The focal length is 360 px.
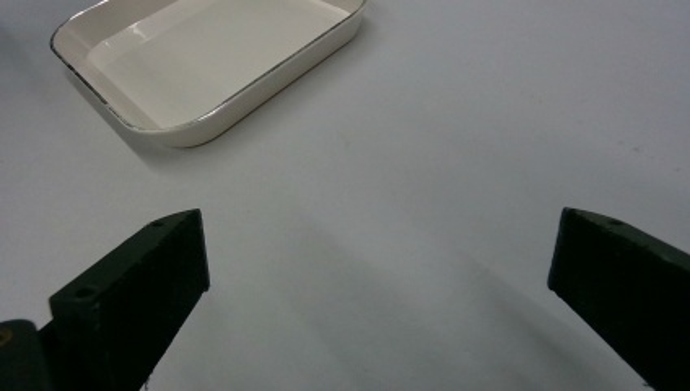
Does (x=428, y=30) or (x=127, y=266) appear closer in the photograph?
(x=127, y=266)

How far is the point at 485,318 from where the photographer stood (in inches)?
4.38

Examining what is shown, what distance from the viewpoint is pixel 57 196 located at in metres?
0.160

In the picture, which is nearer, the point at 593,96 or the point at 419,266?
the point at 419,266

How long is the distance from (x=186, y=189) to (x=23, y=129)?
0.116 meters

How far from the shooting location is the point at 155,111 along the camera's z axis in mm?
183

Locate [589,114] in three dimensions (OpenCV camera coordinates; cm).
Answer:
(10.8, -3.5, 15.5)

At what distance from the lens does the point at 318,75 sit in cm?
18.9

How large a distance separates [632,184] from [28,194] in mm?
257

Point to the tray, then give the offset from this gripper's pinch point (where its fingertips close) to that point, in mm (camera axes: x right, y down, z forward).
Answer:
(269,77), offset (-44, -61, 52)

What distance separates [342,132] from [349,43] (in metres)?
0.070

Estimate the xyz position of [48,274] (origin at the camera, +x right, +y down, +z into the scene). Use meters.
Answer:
(-0.116, 0.031, 0.137)

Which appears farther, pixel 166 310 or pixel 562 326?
pixel 562 326

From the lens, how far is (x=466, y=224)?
13.1cm

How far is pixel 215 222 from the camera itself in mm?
143

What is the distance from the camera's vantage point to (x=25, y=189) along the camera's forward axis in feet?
0.540

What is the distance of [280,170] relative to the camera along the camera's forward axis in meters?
0.155

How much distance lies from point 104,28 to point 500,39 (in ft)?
0.803
